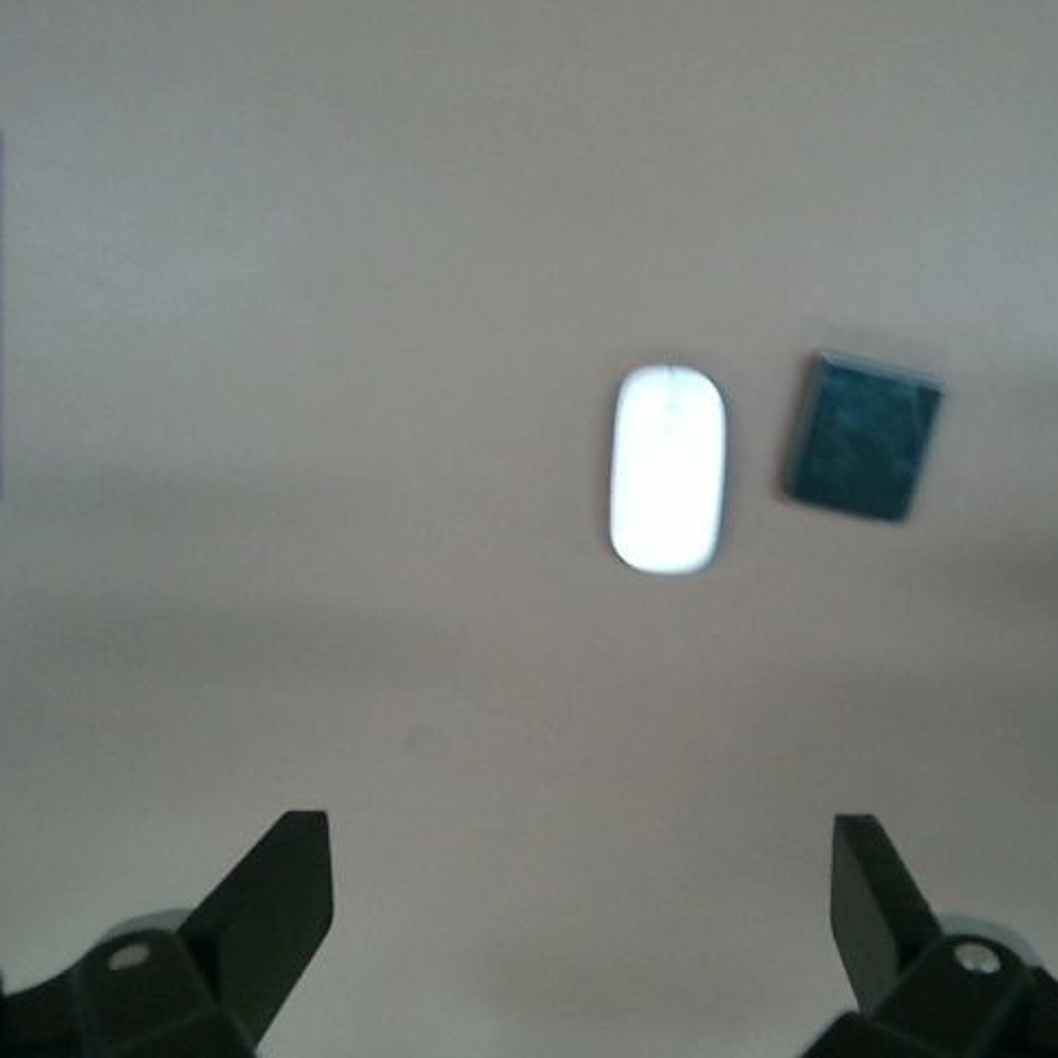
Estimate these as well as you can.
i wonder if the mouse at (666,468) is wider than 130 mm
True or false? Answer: False.
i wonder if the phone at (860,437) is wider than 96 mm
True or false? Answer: False.
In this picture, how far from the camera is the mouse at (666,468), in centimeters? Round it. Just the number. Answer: 47
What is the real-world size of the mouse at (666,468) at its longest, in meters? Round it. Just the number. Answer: 0.12
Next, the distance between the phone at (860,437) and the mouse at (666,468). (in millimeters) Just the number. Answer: 111
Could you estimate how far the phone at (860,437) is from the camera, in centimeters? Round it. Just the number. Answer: 48
